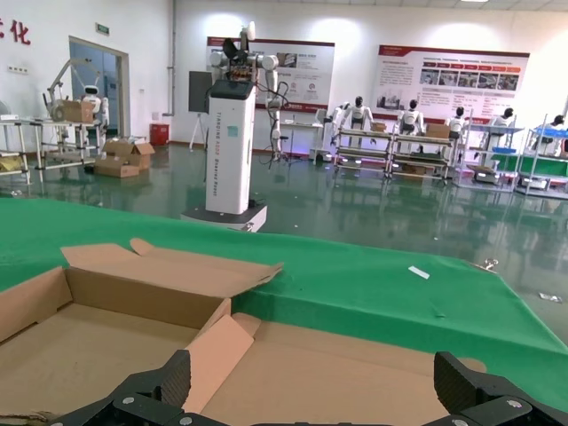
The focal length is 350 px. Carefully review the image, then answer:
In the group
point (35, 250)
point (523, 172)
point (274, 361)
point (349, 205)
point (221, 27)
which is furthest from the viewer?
point (221, 27)

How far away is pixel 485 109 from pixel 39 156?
6.920 metres

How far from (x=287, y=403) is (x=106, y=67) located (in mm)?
6830

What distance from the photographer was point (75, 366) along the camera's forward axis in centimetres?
37.1

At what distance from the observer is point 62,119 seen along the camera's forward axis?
452.8 cm

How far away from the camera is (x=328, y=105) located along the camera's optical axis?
6387 millimetres

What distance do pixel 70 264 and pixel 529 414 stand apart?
0.550 m

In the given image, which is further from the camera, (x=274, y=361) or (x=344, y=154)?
(x=344, y=154)

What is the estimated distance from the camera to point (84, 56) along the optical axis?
17.882 ft

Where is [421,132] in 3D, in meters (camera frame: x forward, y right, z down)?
(5.833, 2.276, -1.390)

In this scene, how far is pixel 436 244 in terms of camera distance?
10.367 feet

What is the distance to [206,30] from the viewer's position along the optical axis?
6465 mm

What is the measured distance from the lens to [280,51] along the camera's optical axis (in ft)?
20.514

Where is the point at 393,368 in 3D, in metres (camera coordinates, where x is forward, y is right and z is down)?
(0.409, 0.127, 0.182)

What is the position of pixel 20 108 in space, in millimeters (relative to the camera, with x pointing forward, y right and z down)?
(4588, -3539, -1422)

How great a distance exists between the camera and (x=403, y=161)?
19.292 feet

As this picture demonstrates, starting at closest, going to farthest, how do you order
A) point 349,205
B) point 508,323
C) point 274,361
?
point 274,361 → point 508,323 → point 349,205

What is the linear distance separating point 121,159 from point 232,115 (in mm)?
2990

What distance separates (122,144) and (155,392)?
17.585ft

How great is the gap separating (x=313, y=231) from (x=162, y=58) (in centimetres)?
537.7

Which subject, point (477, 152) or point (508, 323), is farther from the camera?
point (477, 152)

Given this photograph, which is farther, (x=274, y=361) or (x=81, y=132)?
(x=81, y=132)

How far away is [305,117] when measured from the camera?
21.259 ft
